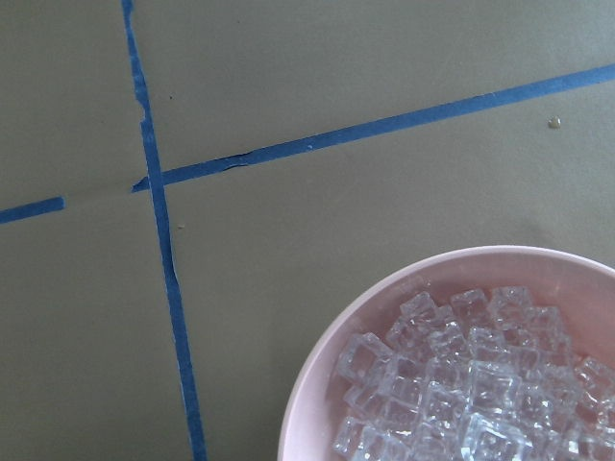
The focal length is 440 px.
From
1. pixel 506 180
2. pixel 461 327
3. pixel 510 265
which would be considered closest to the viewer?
pixel 510 265

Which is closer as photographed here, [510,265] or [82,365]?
[510,265]

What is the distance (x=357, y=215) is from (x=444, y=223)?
5.8 cm

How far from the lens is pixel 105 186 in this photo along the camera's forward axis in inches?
12.89

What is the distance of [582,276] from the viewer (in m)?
0.20

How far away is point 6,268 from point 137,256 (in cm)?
10.4

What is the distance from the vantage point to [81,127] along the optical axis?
334 millimetres

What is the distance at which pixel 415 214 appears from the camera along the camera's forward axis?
0.989 ft

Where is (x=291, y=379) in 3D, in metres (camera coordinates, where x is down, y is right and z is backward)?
(0.102, -0.012, -0.300)

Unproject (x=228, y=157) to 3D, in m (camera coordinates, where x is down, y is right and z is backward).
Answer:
(-0.052, -0.058, -0.319)

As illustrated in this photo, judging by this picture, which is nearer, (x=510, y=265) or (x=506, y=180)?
(x=510, y=265)

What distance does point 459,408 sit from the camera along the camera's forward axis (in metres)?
0.24

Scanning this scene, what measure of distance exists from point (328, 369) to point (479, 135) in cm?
18.5

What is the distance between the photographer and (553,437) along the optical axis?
234mm

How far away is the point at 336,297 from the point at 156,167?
0.16 m

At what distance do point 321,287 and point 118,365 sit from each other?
0.15 metres

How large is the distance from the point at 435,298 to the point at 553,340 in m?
0.07

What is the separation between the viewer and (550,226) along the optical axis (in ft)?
0.96

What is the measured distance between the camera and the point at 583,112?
29.6cm

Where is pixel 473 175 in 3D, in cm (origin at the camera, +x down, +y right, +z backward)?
(-3.6, 11.1, -30.0)

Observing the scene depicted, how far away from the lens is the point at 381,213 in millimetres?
304

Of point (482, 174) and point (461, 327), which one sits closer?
point (461, 327)

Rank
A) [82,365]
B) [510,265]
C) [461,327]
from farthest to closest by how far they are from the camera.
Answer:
1. [82,365]
2. [461,327]
3. [510,265]
